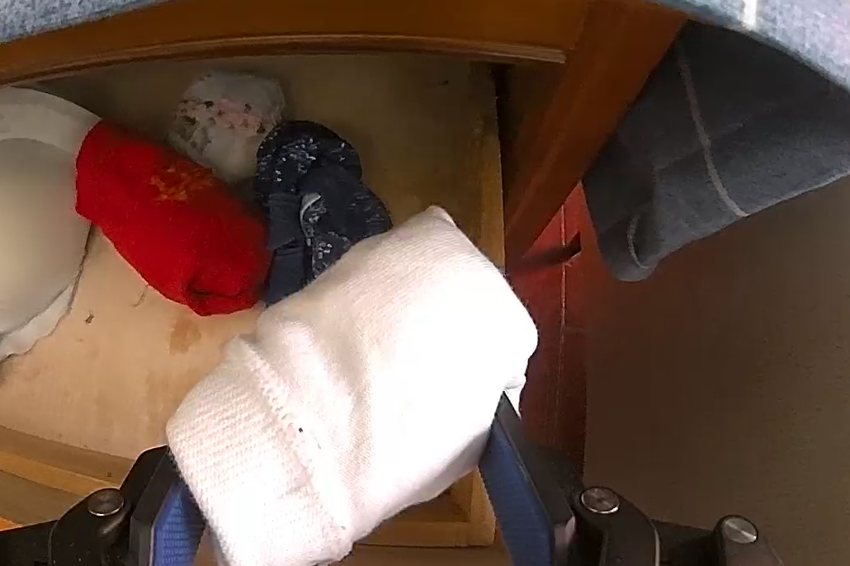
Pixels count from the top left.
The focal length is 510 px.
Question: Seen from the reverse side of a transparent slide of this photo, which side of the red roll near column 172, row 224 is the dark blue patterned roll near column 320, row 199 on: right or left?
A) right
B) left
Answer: B) left

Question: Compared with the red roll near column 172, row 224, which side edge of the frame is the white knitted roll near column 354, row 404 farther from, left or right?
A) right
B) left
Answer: B) left

